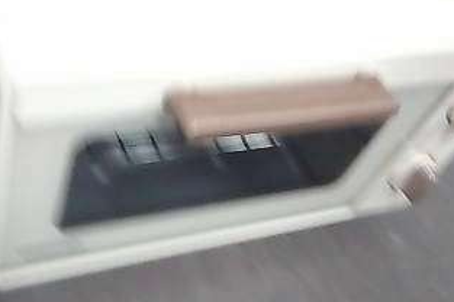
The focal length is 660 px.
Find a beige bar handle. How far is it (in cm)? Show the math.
Location: (277, 109)
Edge pixels: (280, 86), (284, 133)
Size in the image = sqrt((284 - 280)^2 + (133 - 86)^2) = 47 px
Real size: about 2.6 cm
Depth = focal length * real size / size in the image = 660 * 2.6 / 47 = 36.5 cm
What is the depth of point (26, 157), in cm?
33.4
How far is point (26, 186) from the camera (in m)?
0.354
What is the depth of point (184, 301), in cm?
48.8
